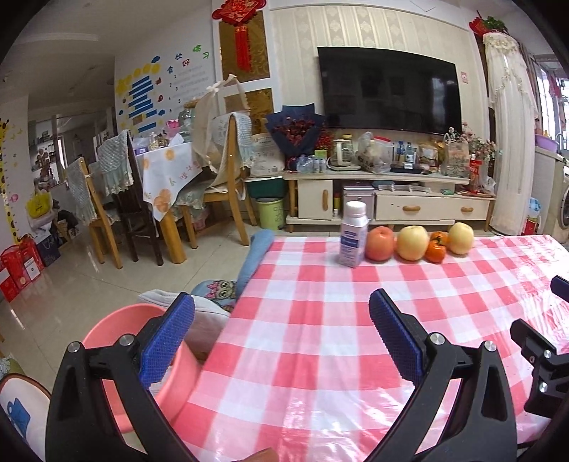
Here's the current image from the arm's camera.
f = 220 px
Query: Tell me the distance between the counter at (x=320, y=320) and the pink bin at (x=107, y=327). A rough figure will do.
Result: Close to 37 centimetres.
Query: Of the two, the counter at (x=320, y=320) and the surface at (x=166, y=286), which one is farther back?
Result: the surface at (x=166, y=286)
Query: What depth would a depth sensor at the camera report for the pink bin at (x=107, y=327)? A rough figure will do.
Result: 26 centimetres, roughly.
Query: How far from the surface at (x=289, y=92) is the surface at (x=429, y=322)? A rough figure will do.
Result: Estimated: 177 centimetres.
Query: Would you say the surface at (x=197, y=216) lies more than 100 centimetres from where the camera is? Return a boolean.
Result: True
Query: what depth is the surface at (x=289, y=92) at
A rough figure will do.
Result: 150 centimetres or so.
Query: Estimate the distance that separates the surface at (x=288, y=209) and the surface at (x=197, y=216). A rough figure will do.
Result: Close to 72 centimetres.
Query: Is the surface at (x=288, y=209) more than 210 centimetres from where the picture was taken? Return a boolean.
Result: False
